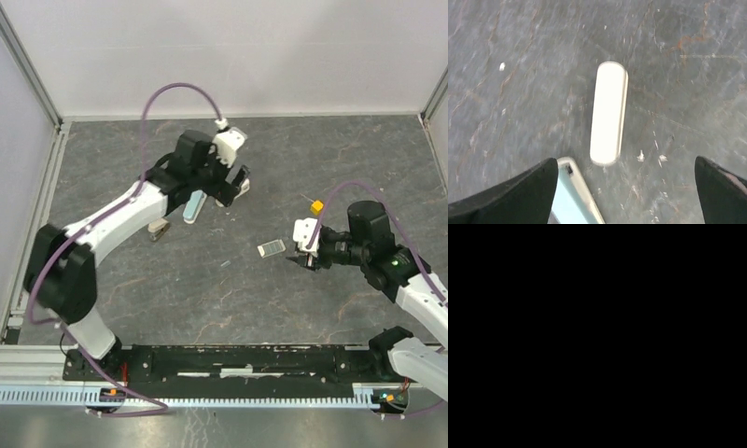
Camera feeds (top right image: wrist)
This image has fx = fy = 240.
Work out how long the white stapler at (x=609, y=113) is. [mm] 105
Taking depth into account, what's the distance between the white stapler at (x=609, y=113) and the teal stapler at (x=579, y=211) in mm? 104
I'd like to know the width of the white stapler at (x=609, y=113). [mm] 32
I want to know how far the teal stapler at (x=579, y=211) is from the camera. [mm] 241
